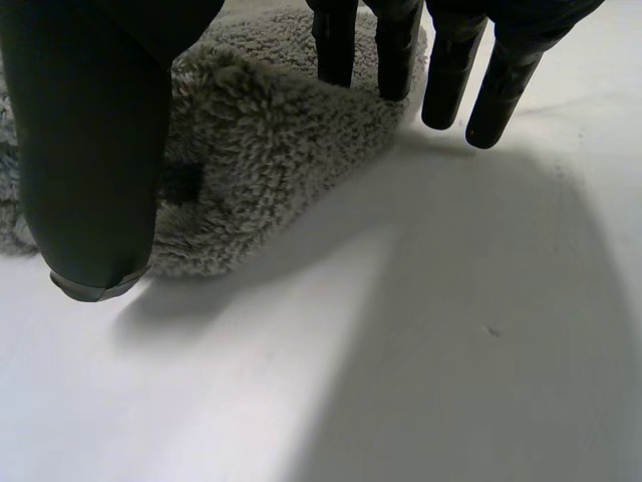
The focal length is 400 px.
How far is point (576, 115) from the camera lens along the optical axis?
6.87 inches

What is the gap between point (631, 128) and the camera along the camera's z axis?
0.524ft

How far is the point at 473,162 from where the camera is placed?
0.491ft

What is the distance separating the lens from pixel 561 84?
0.665 ft

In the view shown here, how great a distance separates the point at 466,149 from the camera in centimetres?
15.5

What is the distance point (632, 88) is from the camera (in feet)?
0.621

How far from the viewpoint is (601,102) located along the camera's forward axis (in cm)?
18.1

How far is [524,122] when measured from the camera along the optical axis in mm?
175
